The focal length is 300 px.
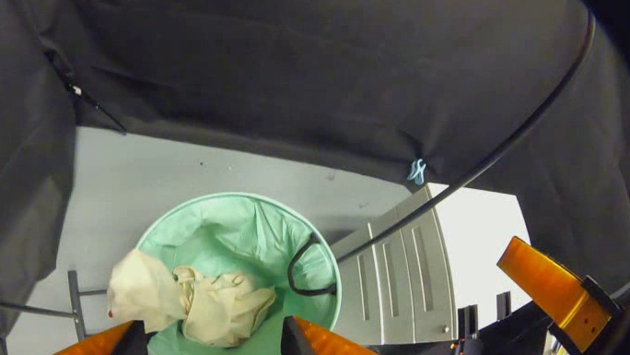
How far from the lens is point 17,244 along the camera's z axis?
1.455 ft

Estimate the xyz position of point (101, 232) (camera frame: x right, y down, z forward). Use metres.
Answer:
(-0.617, 0.184, 0.683)

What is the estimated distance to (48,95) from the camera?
1.635ft

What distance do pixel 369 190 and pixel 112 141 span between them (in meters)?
1.061

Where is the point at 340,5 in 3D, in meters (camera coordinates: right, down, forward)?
(0.093, -0.420, 0.545)

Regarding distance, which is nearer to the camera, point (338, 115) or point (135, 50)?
point (135, 50)

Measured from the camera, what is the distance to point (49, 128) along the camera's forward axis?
21.26 inches

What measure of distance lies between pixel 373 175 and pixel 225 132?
67.3 centimetres

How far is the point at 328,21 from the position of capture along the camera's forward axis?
0.585 metres

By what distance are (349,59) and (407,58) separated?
6.43 inches

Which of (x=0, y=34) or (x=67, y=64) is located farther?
(x=67, y=64)

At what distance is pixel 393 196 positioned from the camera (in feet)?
4.409

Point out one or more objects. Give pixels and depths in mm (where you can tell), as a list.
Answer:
- round green laundry hamper [262, 227]
- black hamper handle [306, 268]
- grey cabinet [404, 282]: 701 mm
- crumpled beige garment [192, 303]

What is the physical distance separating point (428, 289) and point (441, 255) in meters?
0.093

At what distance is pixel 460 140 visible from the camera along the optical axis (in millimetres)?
995

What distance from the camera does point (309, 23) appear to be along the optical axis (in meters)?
0.584

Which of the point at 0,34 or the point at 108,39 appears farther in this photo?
the point at 108,39

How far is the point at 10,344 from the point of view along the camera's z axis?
13.23 inches
